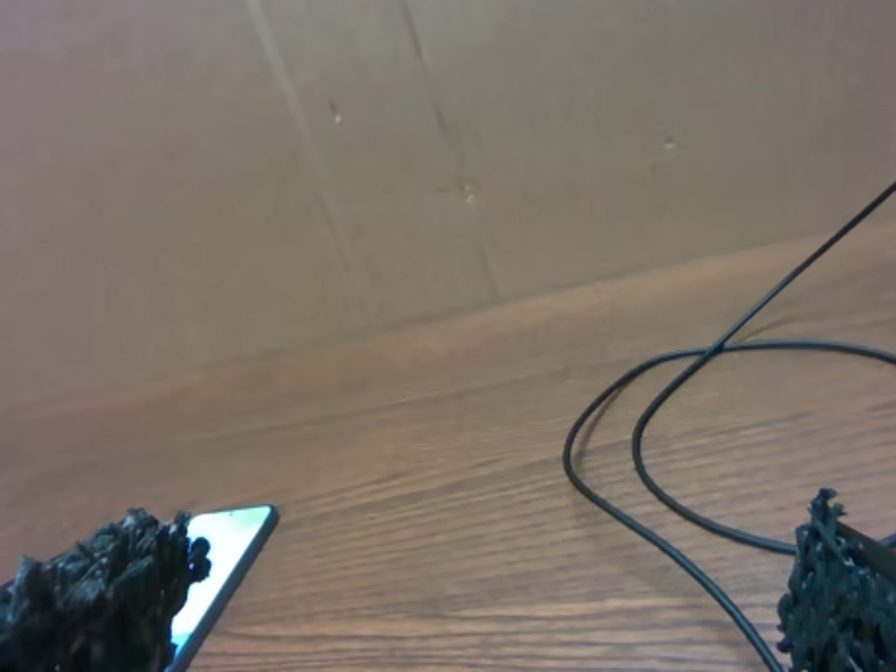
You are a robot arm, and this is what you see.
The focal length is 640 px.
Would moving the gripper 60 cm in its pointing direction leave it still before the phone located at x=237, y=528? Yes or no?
No
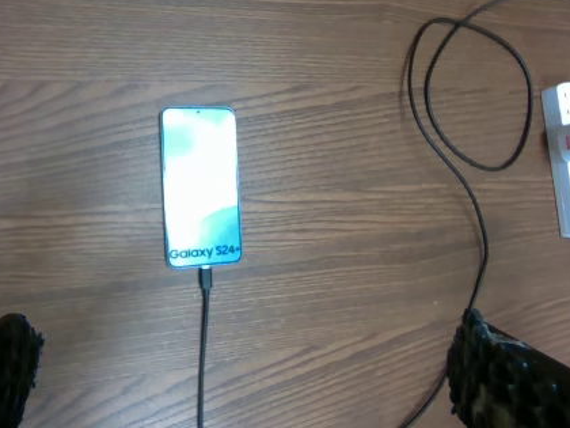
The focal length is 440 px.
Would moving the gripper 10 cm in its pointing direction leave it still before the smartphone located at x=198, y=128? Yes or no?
Yes
